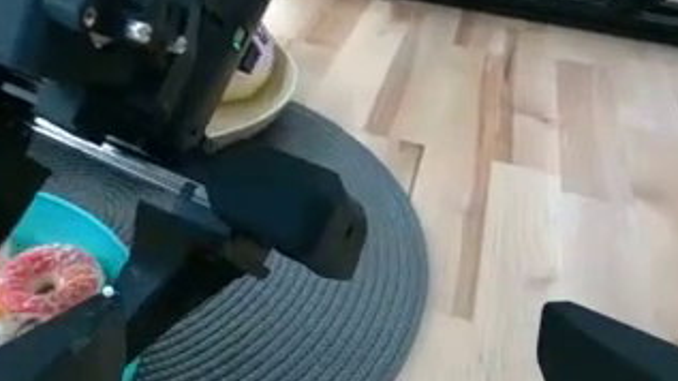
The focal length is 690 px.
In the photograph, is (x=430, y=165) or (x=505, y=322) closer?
(x=505, y=322)

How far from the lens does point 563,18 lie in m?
0.681

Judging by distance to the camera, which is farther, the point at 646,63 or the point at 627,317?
the point at 646,63

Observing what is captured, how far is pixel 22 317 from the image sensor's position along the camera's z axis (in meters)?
0.263

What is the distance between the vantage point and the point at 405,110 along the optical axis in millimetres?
503

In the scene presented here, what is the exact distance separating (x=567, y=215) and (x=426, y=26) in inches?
11.24

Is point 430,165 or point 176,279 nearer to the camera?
point 176,279

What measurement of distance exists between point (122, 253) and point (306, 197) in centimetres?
14.2

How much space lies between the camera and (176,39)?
208 millimetres

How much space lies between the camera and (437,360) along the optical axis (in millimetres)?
309

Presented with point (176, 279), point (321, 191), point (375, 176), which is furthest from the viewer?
point (375, 176)

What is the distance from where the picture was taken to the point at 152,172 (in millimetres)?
230

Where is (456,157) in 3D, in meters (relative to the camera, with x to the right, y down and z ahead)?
(0.075, -0.021, 0.459)

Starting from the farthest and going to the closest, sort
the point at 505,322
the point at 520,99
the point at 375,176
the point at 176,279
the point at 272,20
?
the point at 272,20 → the point at 520,99 → the point at 375,176 → the point at 505,322 → the point at 176,279

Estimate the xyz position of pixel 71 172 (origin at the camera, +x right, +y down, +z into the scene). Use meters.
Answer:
(-0.155, -0.010, 0.389)

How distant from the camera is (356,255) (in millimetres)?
235

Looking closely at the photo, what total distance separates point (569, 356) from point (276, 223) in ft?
0.338

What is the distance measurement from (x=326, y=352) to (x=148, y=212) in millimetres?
126

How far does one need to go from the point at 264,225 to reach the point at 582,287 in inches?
8.97

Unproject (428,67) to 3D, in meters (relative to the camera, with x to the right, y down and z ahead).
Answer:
(0.071, -0.099, 0.572)

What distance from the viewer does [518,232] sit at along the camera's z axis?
396 millimetres

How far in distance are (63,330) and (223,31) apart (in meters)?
0.165

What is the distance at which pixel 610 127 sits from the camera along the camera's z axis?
52.0 centimetres
